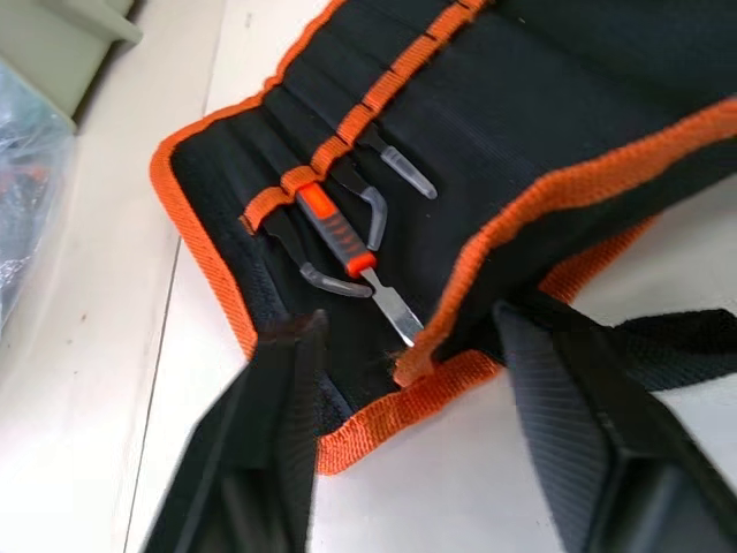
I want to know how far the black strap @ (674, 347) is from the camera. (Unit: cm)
8.8 cm.
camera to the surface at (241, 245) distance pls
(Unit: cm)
14.7 cm.
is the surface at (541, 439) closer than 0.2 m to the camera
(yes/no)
Yes.
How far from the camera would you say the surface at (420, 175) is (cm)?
13.6 cm.
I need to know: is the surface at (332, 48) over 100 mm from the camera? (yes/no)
Yes.
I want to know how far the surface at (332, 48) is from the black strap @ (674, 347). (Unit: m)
0.152 m.
